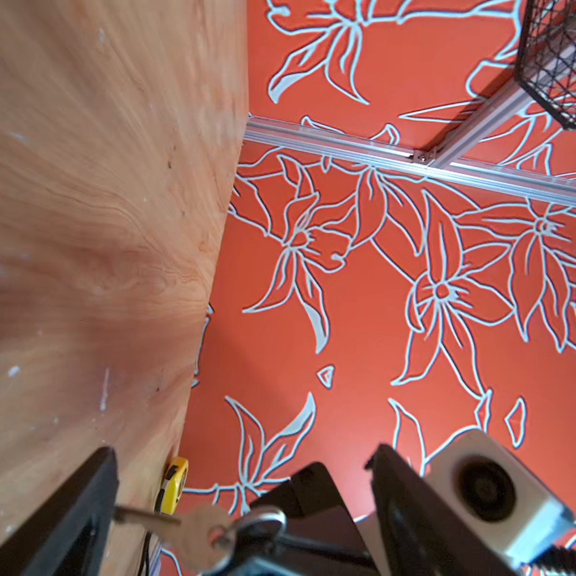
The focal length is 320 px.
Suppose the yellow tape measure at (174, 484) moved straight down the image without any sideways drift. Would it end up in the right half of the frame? no
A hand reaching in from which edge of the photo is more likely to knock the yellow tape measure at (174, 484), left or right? left
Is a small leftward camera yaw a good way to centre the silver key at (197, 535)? yes
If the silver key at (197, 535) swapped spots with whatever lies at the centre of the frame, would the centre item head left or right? left
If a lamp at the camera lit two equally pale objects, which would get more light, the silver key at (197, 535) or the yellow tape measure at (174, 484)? the silver key
